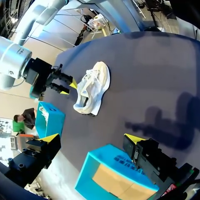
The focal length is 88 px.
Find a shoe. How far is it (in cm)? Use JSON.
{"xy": [93, 87], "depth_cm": 38.3}
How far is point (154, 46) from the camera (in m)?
0.28
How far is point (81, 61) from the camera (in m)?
0.63
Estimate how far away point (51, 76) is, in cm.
23.8
